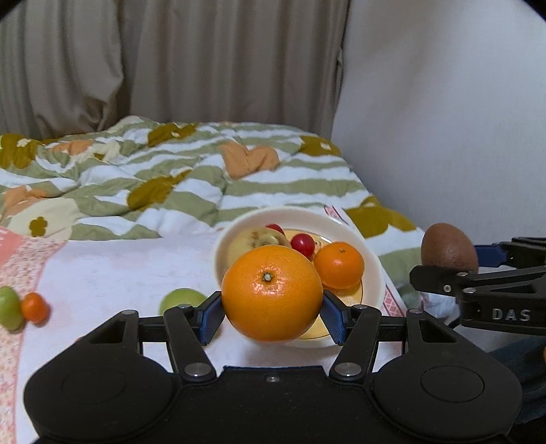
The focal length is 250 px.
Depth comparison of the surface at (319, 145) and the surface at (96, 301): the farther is the surface at (319, 145).
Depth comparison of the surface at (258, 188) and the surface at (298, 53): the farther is the surface at (298, 53).
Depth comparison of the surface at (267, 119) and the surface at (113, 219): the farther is the surface at (267, 119).
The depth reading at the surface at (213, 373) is 2.4 in.
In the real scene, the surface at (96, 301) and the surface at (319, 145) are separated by 39.9 in, point to point.
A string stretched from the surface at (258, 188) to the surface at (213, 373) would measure 29.3 in.
